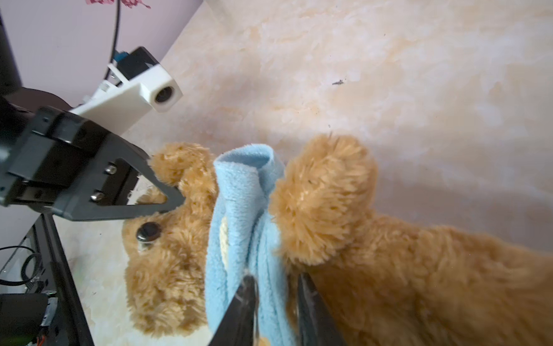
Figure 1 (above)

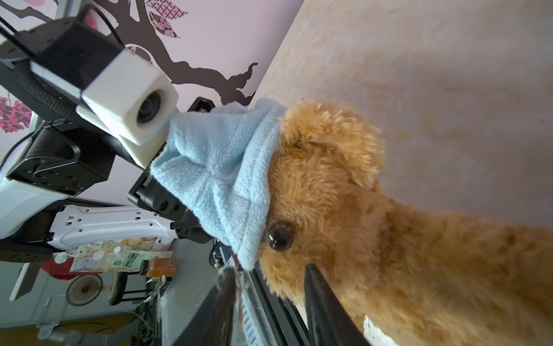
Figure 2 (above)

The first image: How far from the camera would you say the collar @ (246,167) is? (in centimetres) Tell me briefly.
Roughly 10.9 cm from the viewpoint.
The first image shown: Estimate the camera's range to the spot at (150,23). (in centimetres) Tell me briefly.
Approximately 57.8 cm.
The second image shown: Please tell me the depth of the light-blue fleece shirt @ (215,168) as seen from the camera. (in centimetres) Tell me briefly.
11.8 cm or so.
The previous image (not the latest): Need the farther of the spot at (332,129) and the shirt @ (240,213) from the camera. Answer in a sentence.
The more distant is the spot at (332,129).
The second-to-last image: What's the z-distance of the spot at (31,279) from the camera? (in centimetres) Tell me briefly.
Estimated at 37.6 cm.
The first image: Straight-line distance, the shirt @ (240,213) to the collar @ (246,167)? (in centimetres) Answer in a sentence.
My estimate is 2.2 cm.
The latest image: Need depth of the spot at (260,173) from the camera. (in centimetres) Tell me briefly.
10.8 cm, roughly.
